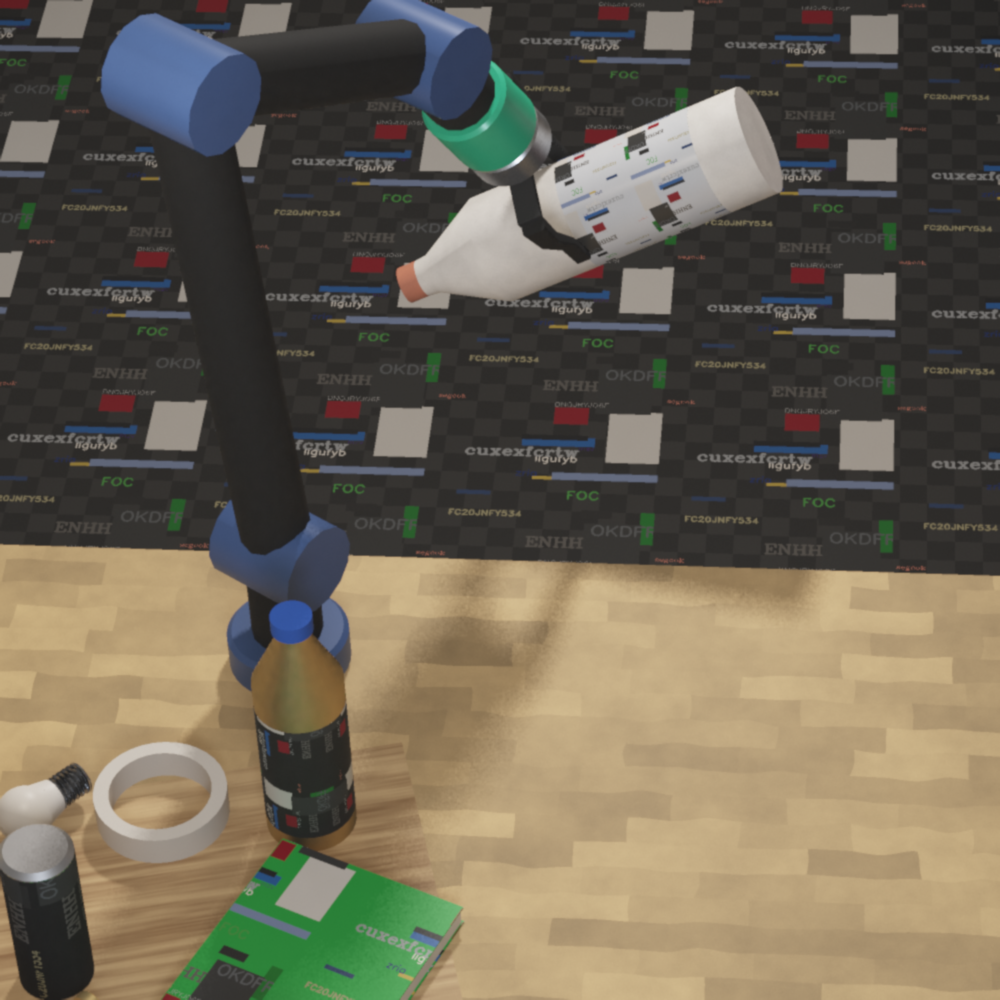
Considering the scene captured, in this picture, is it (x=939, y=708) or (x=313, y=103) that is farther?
(x=939, y=708)

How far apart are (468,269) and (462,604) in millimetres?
264

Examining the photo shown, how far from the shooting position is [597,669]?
2.863 meters

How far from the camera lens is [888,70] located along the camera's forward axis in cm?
451.6

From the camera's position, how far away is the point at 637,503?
397.0cm

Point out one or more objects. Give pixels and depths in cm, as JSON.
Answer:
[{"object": "can", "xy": [46, 912], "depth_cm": 257.3}, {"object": "bottle", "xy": [607, 202], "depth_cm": 290.2}]

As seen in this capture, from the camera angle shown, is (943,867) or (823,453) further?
(823,453)

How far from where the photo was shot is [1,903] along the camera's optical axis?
271.0 cm

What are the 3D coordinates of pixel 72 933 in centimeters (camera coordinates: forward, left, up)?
(260.0, 29.6, -30.0)

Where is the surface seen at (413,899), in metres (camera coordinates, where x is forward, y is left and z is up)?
(2.678, 0.062, -0.285)

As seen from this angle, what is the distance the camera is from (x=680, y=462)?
4.015 m

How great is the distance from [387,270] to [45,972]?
1.768 meters

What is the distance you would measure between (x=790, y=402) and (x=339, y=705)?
1505 millimetres

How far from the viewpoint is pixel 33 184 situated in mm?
4412

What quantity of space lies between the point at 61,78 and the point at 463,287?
5.610ft

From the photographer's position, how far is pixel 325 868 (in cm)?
270.2

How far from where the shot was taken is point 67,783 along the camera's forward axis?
2753mm
